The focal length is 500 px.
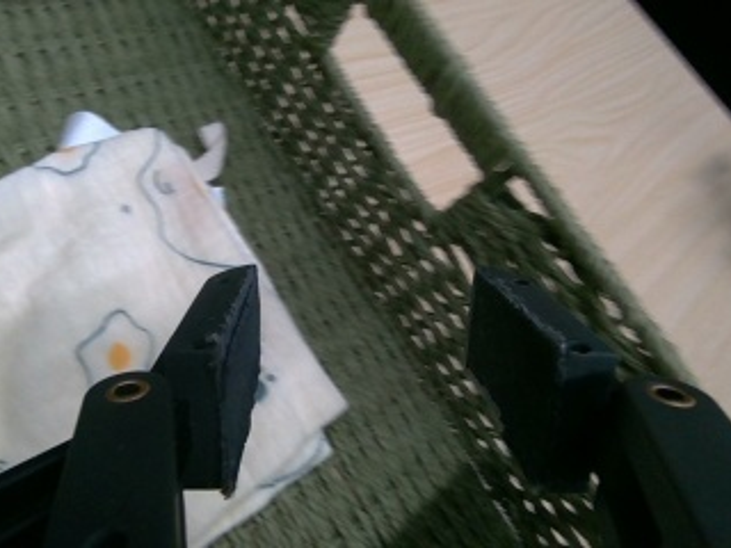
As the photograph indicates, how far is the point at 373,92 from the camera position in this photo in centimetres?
31.6

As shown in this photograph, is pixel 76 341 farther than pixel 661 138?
No

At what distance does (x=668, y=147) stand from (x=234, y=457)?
0.504 metres

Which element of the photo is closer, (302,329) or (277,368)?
(277,368)

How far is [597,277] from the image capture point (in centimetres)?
15.3

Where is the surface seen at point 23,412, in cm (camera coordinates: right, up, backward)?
(-11.2, -4.6, -15.3)

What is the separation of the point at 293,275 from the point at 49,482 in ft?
0.579

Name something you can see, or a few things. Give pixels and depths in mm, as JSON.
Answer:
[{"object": "basket wall", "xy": [430, 263], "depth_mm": 206}, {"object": "cloth", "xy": [10, 318], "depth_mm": 159}]

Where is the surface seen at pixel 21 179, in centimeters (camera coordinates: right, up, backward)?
(-12.7, 3.5, -17.2)

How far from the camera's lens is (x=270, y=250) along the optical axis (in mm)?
234

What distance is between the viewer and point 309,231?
0.811ft

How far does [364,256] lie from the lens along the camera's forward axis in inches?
9.42

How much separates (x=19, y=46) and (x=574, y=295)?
259 mm

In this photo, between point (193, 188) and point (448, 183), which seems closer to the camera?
point (193, 188)

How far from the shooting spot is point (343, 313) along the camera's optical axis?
23.9 cm

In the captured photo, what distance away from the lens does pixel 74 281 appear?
17.2cm

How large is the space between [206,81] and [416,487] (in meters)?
0.226

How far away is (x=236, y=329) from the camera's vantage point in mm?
83
